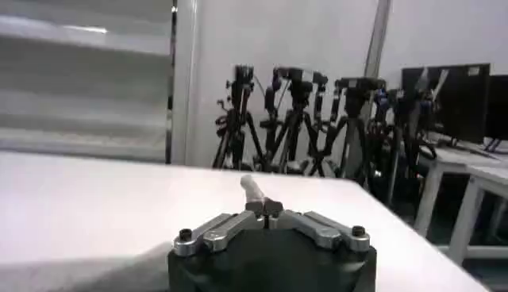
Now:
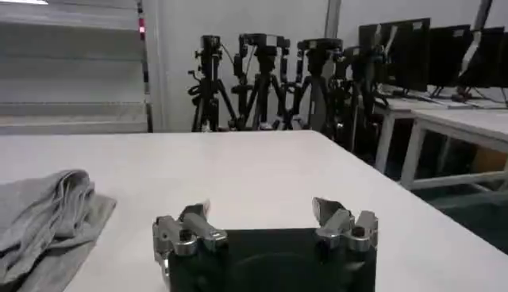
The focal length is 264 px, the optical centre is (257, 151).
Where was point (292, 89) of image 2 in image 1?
[326, 128]
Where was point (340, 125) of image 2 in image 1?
[377, 173]
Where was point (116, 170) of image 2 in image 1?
[99, 213]
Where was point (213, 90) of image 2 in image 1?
[240, 123]
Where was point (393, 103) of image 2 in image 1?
[440, 154]
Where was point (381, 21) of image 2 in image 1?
[426, 64]
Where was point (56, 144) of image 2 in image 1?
[51, 168]
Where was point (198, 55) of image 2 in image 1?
[228, 85]
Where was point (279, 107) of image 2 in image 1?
[309, 146]
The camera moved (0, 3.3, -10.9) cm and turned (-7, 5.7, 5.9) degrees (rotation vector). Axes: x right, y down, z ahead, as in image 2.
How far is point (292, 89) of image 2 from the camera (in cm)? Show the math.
Same point in image 1: (326, 128)
Lens distortion: small
With the camera's turn undone = (326, 128) rotated by (7, -5.7, -5.9) degrees = (295, 90)
Parallax in x = 295 − 292 = 3 px, too small to triangulate
Estimated depth ≈ 147.5 cm
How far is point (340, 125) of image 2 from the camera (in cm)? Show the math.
Same point in image 1: (377, 173)
Lens distortion: small
With the camera's turn undone = (377, 173) rotated by (7, -5.7, -5.9) degrees = (347, 130)
Parallax in x = 347 − 340 = 7 px, too small to triangulate
Estimated depth ≈ 123.9 cm
